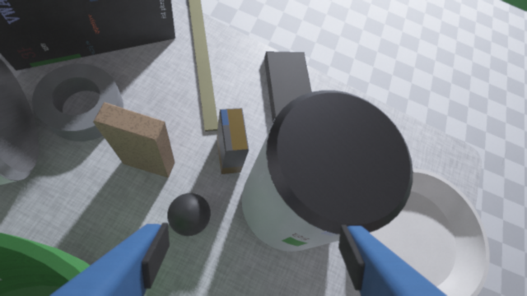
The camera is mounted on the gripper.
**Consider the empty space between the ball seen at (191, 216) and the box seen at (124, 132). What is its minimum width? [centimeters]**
2.0

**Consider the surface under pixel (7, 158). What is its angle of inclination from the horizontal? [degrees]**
90

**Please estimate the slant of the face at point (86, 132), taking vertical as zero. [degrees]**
1

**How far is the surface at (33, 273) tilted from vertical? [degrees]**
22

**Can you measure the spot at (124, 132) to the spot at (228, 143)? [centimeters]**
6.2

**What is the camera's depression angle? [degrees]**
66

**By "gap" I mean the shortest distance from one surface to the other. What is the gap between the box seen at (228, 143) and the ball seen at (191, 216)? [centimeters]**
2.5

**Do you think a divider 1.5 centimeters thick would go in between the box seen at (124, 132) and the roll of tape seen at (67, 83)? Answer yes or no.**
Yes

